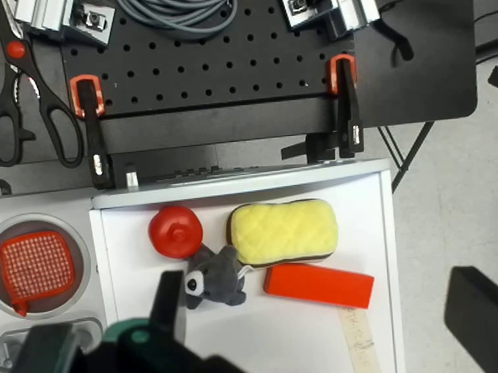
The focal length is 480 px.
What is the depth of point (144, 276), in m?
0.391
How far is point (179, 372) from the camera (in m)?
0.095
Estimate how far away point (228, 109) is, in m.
0.518
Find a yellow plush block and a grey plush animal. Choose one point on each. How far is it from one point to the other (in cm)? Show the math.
Yellow plush block: pixel (276, 232), depth ≈ 36.0 cm
Grey plush animal: pixel (215, 270), depth ≈ 35.3 cm
Difference in the image plane ≈ 5.3 cm
Depth difference = 36.0 - 35.3 = 0.7 cm
Total distance = √(difference in the image plane² + depth difference²) = √(5.3² + 0.7²) = 5.3 cm
